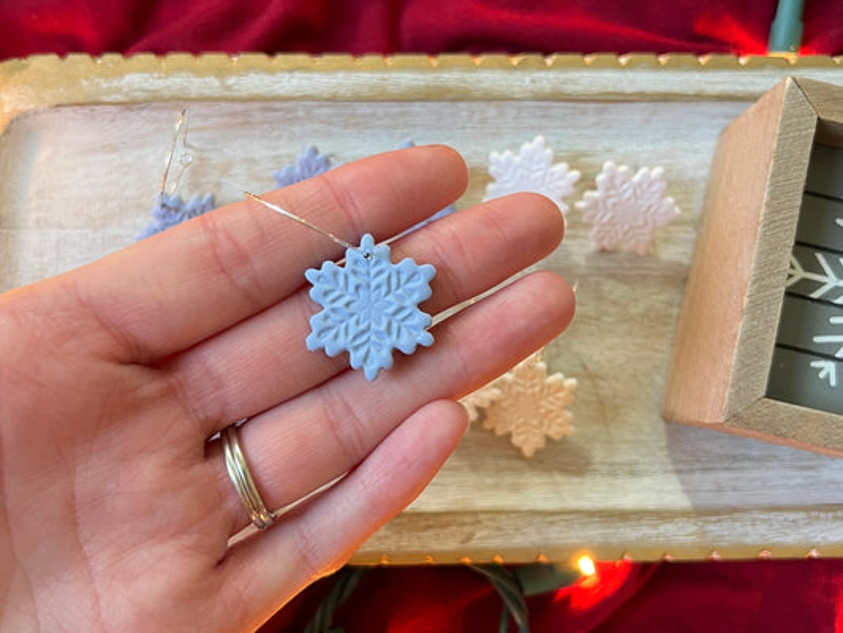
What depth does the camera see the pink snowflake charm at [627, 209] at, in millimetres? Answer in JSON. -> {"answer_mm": 284}
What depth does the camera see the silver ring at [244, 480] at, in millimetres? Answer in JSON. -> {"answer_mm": 246}
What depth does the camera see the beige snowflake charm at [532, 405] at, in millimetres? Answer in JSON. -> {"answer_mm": 281}
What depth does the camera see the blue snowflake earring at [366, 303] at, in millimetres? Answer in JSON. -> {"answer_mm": 248}
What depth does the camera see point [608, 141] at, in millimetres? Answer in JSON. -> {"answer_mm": 293}
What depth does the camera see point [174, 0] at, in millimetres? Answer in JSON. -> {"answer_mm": 323}
